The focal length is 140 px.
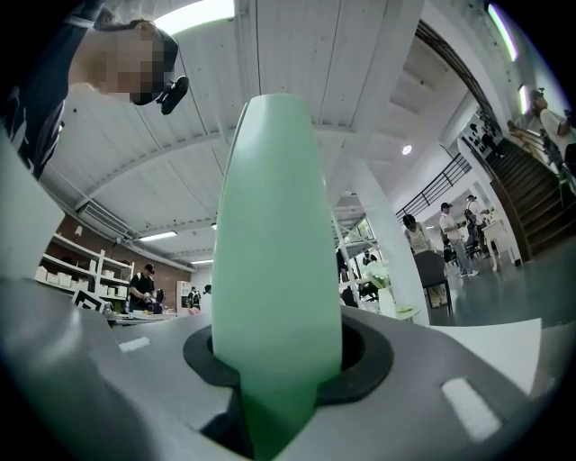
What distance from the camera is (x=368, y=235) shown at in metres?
7.093

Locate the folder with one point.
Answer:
(271, 271)

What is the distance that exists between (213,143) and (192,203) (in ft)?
5.433

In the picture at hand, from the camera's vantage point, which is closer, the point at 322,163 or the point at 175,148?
the point at 175,148

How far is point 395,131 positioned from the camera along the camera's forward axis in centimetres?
393.1

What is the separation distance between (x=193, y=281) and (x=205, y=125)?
6061 mm

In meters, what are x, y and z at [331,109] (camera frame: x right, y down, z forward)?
(0.562, -1.558, 1.336)

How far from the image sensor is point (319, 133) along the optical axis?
4.786ft

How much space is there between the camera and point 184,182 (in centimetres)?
195.4

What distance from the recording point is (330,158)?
6.752ft

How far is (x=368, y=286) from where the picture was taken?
2928mm

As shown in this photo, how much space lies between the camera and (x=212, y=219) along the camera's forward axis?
3.101 meters

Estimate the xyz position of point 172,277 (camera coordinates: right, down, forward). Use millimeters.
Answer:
(-4944, 1966, 4670)

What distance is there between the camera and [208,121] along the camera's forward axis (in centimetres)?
122.8

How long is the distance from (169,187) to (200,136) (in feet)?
4.132

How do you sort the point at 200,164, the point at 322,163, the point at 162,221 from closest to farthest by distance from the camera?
1. the point at 200,164
2. the point at 322,163
3. the point at 162,221

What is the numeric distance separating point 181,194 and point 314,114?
260.3 cm
